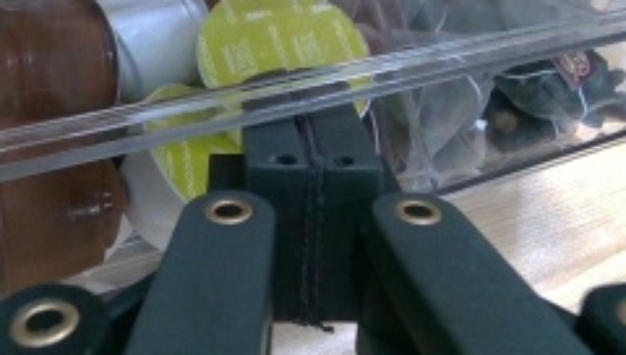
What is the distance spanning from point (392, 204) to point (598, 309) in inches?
1.12

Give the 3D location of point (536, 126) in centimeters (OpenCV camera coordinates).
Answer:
(9.1, -2.2, 24.4)

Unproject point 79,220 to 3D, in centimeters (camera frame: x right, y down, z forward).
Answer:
(-5.9, 1.1, 13.9)

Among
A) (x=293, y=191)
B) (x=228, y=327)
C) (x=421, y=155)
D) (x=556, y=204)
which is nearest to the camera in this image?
(x=228, y=327)

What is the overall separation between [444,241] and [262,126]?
40 mm

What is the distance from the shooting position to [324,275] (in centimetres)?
9.2

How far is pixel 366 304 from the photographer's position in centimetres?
8.6

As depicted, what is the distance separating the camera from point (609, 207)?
0.978 ft

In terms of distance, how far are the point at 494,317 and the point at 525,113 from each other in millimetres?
201

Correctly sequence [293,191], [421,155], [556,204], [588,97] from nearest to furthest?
[293,191], [421,155], [588,97], [556,204]

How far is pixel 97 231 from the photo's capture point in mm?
143

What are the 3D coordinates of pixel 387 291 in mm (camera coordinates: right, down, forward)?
(9, 14, 75)

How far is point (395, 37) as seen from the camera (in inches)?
7.51

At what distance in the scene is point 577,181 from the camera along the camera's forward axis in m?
0.30

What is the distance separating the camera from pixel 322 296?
3.66 inches

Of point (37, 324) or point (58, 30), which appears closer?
point (37, 324)

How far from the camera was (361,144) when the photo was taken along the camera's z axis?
0.10 m

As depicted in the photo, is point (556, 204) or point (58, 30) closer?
point (58, 30)

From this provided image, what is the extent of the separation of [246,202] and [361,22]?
0.393 ft

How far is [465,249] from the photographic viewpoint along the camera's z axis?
0.241ft

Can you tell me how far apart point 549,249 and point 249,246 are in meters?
0.23

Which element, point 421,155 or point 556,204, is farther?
point 556,204

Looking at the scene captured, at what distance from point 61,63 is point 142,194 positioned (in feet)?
0.15
